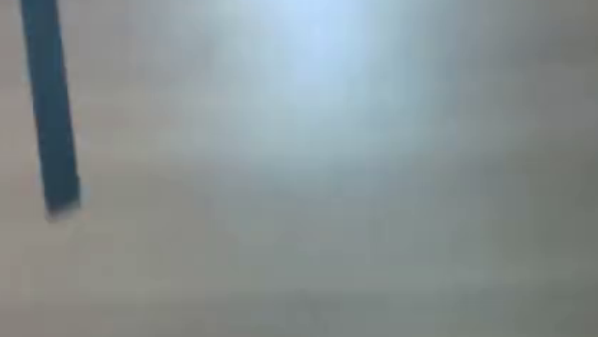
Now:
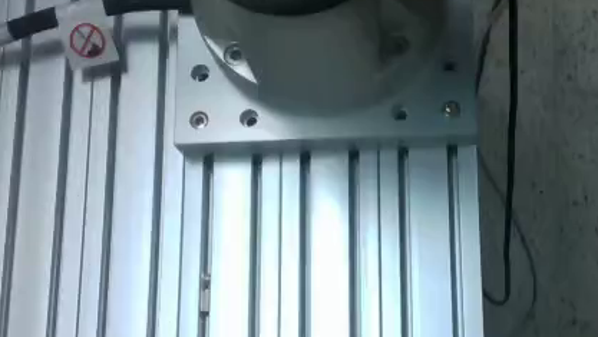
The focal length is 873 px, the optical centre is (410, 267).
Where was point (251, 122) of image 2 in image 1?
out of view
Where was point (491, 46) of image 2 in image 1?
out of view
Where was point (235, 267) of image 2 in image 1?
out of view
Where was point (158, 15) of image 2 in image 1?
out of view
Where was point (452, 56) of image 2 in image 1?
out of view
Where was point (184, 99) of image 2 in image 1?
out of view
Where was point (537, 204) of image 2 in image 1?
out of view
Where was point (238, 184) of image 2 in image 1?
out of view
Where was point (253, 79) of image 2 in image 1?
out of view
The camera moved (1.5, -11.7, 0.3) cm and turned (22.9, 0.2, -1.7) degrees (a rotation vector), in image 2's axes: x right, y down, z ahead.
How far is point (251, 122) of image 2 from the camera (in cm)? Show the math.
In image 1: out of view, so can't triangulate
Depth by eye ≈ 52.9 cm
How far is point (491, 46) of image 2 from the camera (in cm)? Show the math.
In image 1: out of view, so can't triangulate
Depth by eye ≈ 138.4 cm
